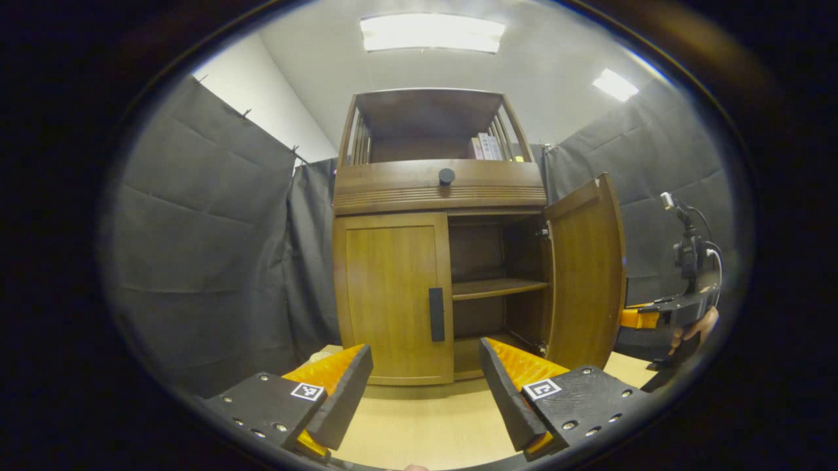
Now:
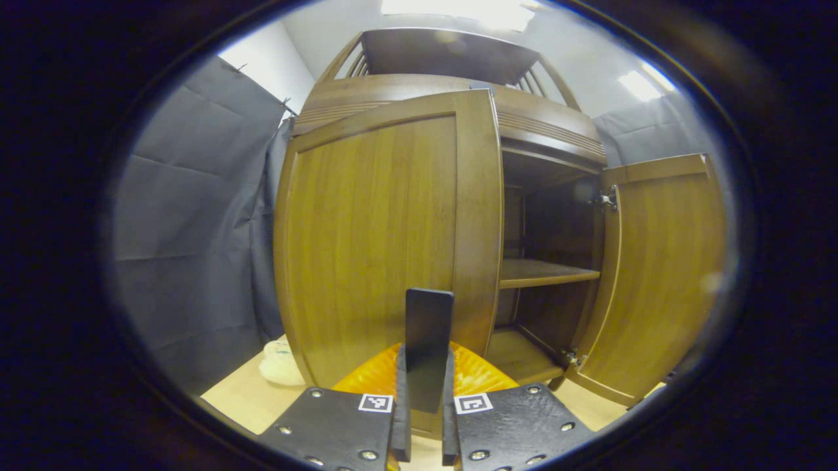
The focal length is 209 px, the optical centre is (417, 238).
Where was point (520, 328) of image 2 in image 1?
[509, 331]
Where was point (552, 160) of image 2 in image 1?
[501, 213]
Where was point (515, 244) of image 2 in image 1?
[499, 267]
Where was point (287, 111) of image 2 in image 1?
[297, 159]
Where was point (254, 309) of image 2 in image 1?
[289, 334]
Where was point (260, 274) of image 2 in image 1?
[293, 305]
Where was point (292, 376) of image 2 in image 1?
hidden
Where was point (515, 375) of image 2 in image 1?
hidden
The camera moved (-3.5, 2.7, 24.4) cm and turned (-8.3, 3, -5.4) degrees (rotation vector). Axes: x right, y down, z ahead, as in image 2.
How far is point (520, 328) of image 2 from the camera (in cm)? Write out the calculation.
Match in image 1: (509, 331)
Lens distortion: too large to triangulate
Depth ≈ 60.5 cm
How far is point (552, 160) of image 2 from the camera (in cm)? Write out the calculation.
Match in image 1: (501, 213)
Lens distortion: too large to triangulate
Depth ≈ 31.0 cm
